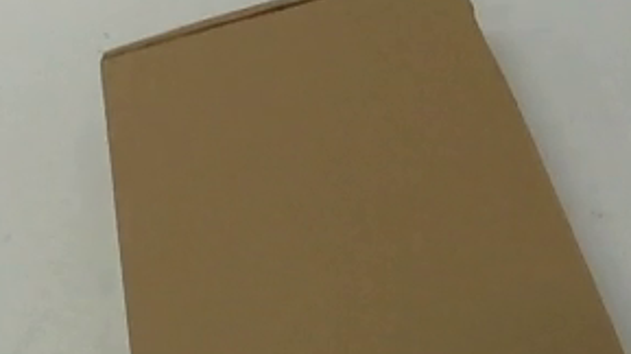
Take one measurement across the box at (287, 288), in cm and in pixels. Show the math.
True span ≈ 17.3 cm
Endpoints: (130, 325), (567, 225)
Span in pixels = sqrt((567 - 130)^2 + (325 - 225)^2) = 448 px
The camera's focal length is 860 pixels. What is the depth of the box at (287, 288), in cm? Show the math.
Depth = focal length * true span / span in pixels = 860 * 17.3 / 448 = 33.2 cm
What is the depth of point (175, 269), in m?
0.347
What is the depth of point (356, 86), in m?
0.376
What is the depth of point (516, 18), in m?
0.466
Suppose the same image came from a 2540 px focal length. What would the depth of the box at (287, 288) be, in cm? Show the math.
Depth = focal length * true span / span in pixels = 2540 * 17.3 / 448 = 98.1 cm
